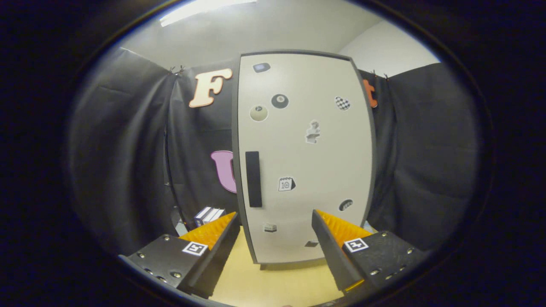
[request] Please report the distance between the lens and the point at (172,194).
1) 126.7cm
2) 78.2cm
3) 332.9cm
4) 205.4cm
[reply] 2
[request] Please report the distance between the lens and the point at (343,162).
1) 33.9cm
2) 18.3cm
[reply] 1
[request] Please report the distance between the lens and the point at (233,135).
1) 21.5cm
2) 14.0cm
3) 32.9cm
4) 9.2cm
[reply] 3
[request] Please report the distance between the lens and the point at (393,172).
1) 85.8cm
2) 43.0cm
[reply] 1
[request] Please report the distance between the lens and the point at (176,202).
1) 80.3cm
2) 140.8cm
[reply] 1
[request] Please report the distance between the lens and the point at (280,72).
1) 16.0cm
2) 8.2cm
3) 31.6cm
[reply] 3
